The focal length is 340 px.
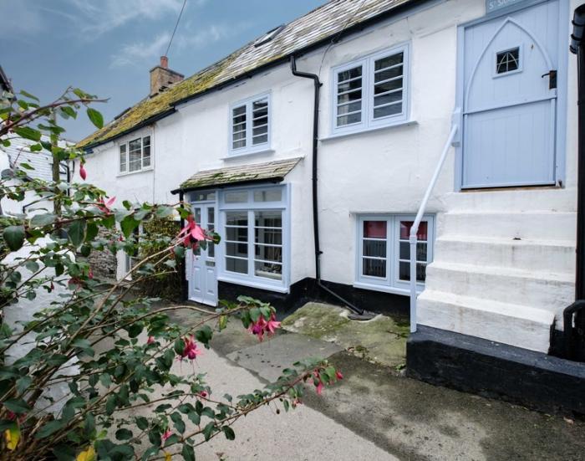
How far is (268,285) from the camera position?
7375mm

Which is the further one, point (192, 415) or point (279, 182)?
point (279, 182)

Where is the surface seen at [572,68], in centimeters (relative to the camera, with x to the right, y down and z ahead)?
(378, -220, 457)

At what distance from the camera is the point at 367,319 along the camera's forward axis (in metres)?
6.19

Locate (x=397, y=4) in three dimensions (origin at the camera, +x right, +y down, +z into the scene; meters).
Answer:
(1.89, -4.07, 6.09)

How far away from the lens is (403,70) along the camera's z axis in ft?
20.3

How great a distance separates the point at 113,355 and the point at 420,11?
6.88 meters

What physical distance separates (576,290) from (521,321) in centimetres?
66

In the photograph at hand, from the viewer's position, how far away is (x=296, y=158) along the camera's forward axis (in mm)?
7516

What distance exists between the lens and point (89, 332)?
1836 millimetres

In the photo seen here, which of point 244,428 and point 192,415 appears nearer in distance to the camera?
point 192,415

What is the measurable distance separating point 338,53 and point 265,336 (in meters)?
5.78

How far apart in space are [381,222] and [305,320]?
2.40 meters

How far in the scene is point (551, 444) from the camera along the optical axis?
113 inches

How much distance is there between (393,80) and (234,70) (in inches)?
198

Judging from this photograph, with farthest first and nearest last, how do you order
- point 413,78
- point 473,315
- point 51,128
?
point 413,78, point 473,315, point 51,128

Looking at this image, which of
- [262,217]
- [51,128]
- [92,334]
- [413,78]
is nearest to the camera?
[51,128]

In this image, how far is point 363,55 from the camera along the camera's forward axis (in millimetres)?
6660

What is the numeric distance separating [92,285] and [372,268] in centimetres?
536

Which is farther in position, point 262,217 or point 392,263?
point 262,217

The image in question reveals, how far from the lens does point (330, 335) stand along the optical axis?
225 inches

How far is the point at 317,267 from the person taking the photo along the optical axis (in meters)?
7.25

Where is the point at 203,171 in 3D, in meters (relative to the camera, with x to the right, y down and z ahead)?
(-2.55, -1.70, 9.66)
